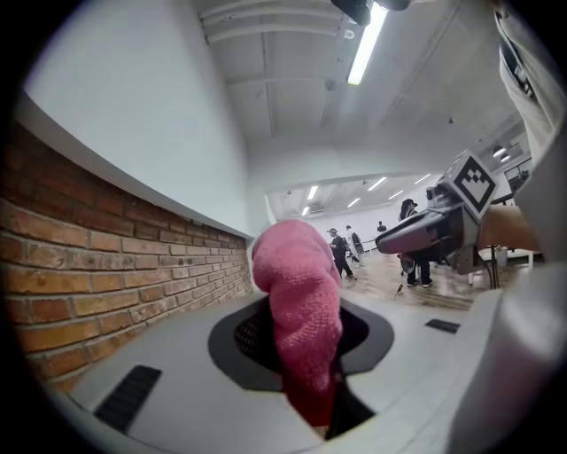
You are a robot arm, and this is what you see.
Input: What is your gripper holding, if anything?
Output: It is holding a bunched-up pink cloth that looks like a towel.
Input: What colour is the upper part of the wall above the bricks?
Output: The upper part of the wall is white.
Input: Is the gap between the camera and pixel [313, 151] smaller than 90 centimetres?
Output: no
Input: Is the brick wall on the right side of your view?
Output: No, the brick wall is on the left side.
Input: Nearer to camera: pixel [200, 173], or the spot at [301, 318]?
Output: the spot at [301, 318]
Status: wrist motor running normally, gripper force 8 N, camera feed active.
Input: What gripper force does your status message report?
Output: 8 N
